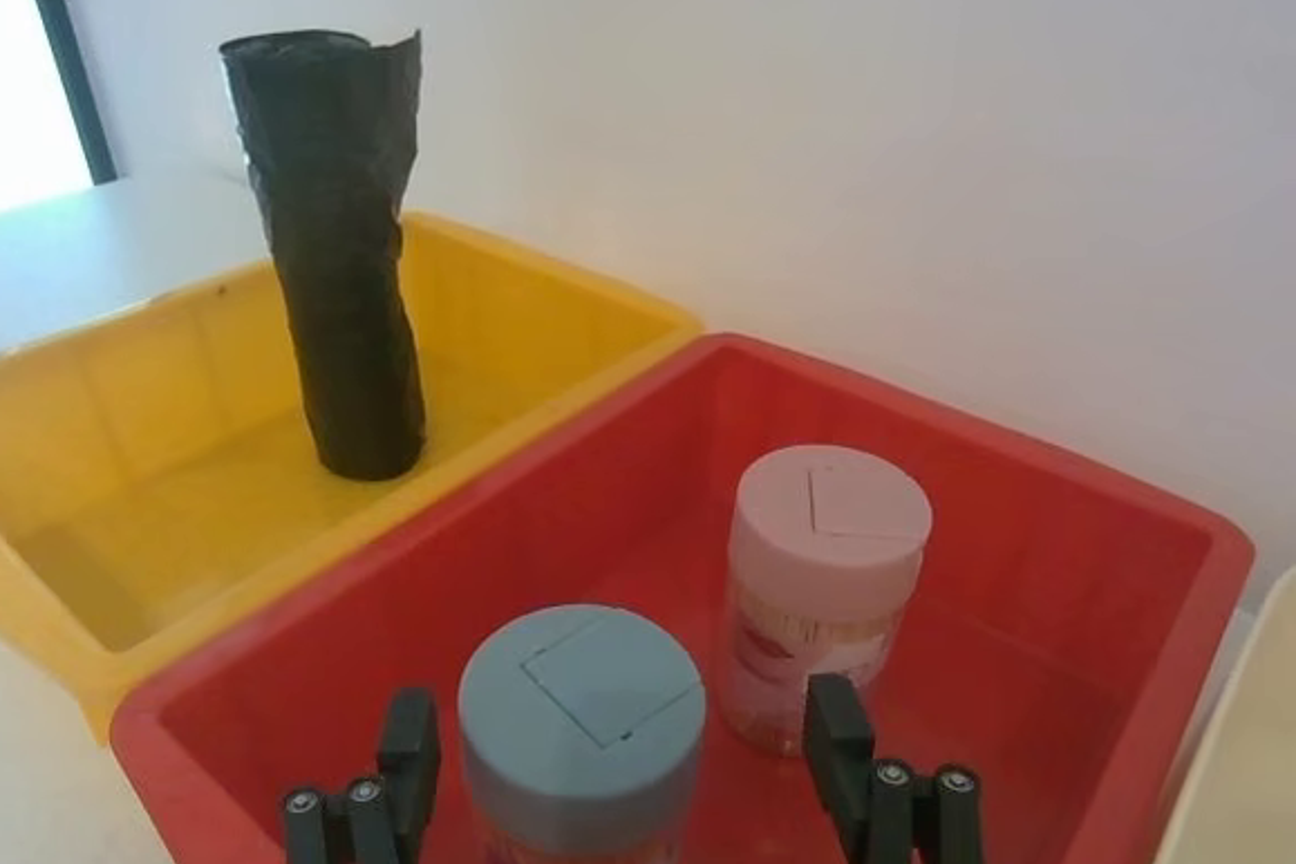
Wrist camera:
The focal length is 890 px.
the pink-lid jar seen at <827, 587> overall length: 8.9 cm
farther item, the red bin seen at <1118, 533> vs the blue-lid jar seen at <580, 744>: the red bin
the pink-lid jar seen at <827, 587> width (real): 4.5 cm
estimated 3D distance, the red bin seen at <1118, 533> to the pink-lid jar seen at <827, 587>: 10.4 cm
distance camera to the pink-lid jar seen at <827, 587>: 21.4 cm
